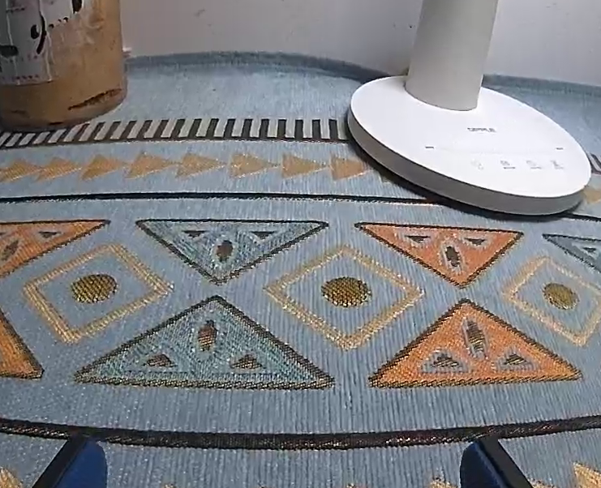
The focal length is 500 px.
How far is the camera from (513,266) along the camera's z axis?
214mm

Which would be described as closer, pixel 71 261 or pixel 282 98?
pixel 71 261

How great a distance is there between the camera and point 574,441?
14.4 cm

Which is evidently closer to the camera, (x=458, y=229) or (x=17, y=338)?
(x=17, y=338)

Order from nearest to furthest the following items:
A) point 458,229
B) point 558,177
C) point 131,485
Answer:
1. point 131,485
2. point 458,229
3. point 558,177

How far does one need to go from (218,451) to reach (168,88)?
0.276m

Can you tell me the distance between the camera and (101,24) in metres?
0.273

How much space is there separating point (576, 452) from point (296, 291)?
120mm

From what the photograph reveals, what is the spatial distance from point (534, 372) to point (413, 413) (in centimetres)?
5.4

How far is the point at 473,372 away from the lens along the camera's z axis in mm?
165

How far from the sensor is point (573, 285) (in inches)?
8.20

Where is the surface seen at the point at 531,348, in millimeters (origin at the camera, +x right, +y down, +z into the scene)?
(90, 38, 176)

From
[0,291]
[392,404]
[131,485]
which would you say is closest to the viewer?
[131,485]

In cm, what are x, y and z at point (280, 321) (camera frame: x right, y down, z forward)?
(-0.7, 2.8, 17.8)

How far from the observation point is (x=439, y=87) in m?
0.300

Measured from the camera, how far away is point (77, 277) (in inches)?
7.41

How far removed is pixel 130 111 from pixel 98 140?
4.2 cm

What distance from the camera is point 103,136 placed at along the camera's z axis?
282mm

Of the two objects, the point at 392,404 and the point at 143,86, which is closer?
the point at 392,404

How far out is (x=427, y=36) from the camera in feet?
0.941

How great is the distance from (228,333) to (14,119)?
8.97 inches

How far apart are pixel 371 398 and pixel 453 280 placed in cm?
7.2

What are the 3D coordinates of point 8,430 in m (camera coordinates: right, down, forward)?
(-0.094, 0.058, 0.132)
